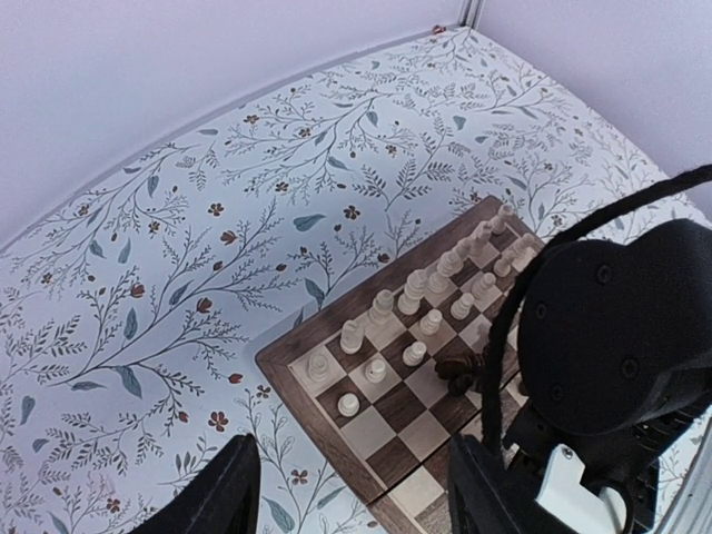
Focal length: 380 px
Estimate depth: the point at 539,461.
1. 6.1 cm 2. 15.4 cm 3. 9.7 cm
Answer: 2
distance camera the point at 646,184
1. 99.8 cm 2. 45.9 cm
Answer: 2
So how far away from us is the point at 580,292 in this picture?
1. 2.6 cm 2. 9.8 cm 3. 5.0 cm 4. 18.9 cm
Answer: 2
Find the distance between the point at 122,177 and the camera.
1. 23.5 cm 2. 39.4 cm
Answer: 2
